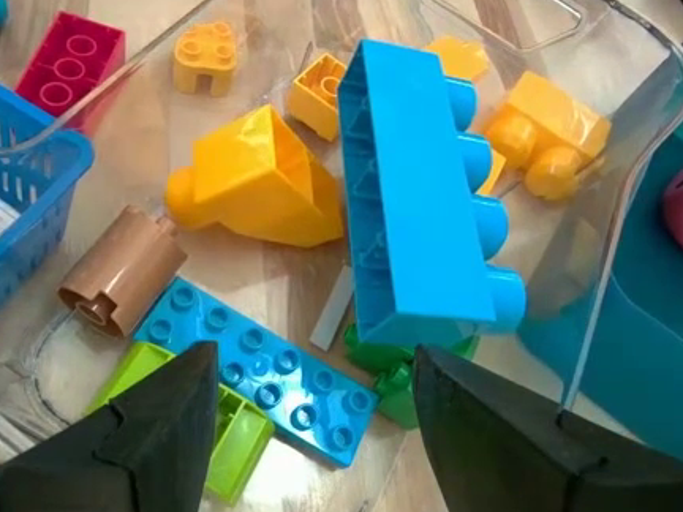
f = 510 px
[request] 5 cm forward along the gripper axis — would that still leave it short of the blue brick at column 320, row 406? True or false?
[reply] true
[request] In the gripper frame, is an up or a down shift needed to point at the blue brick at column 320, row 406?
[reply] down
